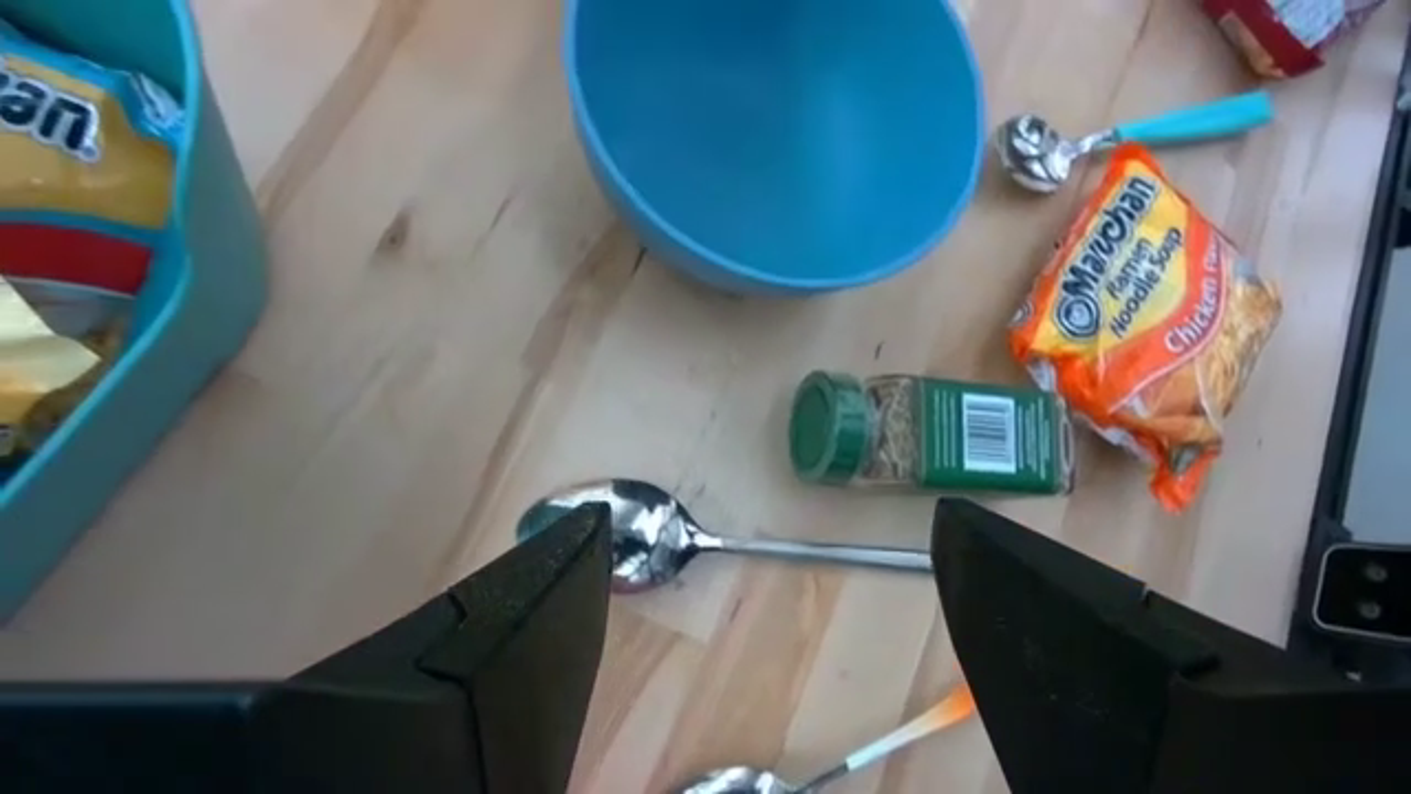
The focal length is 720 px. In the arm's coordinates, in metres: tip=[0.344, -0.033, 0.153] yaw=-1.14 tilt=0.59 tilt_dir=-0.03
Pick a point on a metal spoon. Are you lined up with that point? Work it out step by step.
Metal spoon: pixel (658, 537)
Spot straight below the gripper: (615, 528)
Error right in the image ≈ 0.015 m
Error up in the image ≈ -0.003 m
Image right, in the arm's axes = (cos(yaw), sin(yaw)) = (cos(-1.14), sin(-1.14)) = (0.418, -0.909)
Image up, in the arm's axes = (-sin(yaw), cos(yaw)) = (0.909, 0.418)
Move = error right × image right + error up × image up = 0.015 × (0.418, -0.909) + (-0.003) × (0.909, 0.418) = (0.004, -0.015) m
Target = tip + move = (0.344, -0.033) + (0.004, -0.015) = (0.348, -0.048) m
Distance to move = √(0.004² + (-0.015)²) = 0.016 m
Lined up (within 0.02 m)? 0.016 < 0.02, so yes
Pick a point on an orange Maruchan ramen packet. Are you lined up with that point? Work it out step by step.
Orange Maruchan ramen packet: pixel (1143, 323)
Spot straight below the gripper: (615, 528)
Error right in the image ≈ 0.220 m
Error up in the image ≈ 0.087 m
Image right, in the arm's axes = (cos(yaw), sin(yaw)) = (cos(-1.14), sin(-1.14)) = (0.418, -0.909)
Image up, in the arm's axes = (-sin(yaw), cos(yaw)) = (0.909, 0.418)
Move = error right × image right + error up × image up = 0.220 × (0.418, -0.909) + 0.087 × (0.909, 0.418) = (0.171, -0.164) m
Target = tip + move = (0.344, -0.033) + (0.171, -0.164) = (0.515, -0.197) m
Distance to move = √(0.171² + (-0.164)²) = 0.237 m
Lined up (within 0.02 m)? 0.237 ≥ 0.02, so no
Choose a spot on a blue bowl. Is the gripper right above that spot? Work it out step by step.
Blue bowl: pixel (781, 113)
Spot straight below the gripper: (615, 528)
Error right in the image ≈ 0.066 m
Error up in the image ≈ 0.174 m
Image right, in the arm's axes = (cos(yaw), sin(yaw)) = (cos(-1.14), sin(-1.14)) = (0.418, -0.909)
Image up, in the arm's axes = (-sin(yaw), cos(yaw)) = (0.909, 0.418)
Move = error right × image right + error up × image up = 0.066 × (0.418, -0.909) + 0.174 × (0.909, 0.418) = (0.186, 0.013) m
Target = tip + move = (0.344, -0.033) + (0.186, 0.013) = (0.530, -0.020) m
Distance to move = √(0.186² + 0.013²) = 0.186 m
Lined up (within 0.02 m)? 0.186 ≥ 0.02, so no
